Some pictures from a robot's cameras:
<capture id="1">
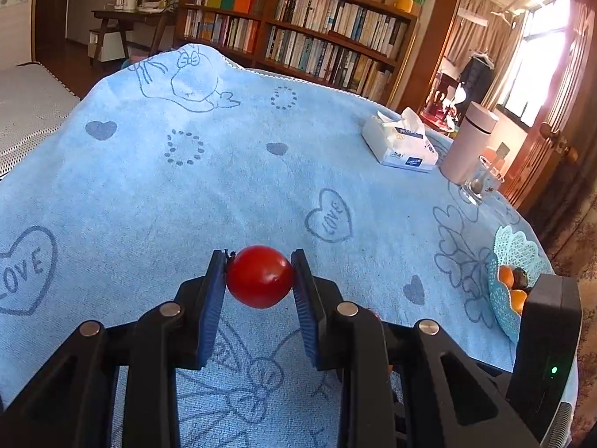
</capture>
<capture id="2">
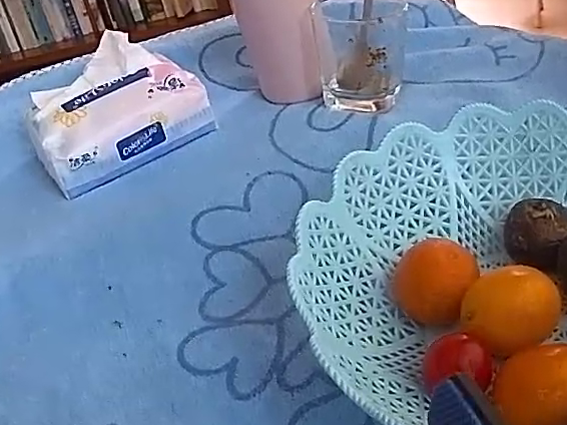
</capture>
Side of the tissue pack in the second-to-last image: right.
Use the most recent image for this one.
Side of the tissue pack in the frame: left.
